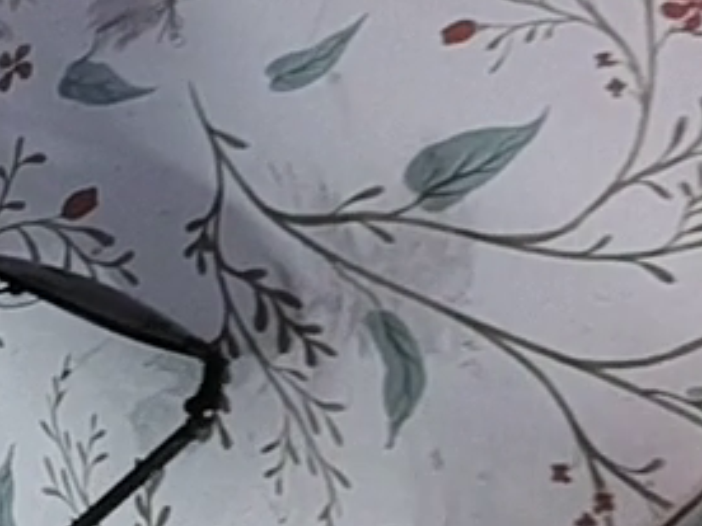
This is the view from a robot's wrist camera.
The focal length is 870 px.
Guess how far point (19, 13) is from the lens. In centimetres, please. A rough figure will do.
24
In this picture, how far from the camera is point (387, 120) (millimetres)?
184
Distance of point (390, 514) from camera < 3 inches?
No.
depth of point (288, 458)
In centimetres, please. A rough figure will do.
17
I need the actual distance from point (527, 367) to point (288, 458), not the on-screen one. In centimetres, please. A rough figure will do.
5
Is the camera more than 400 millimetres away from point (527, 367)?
No.
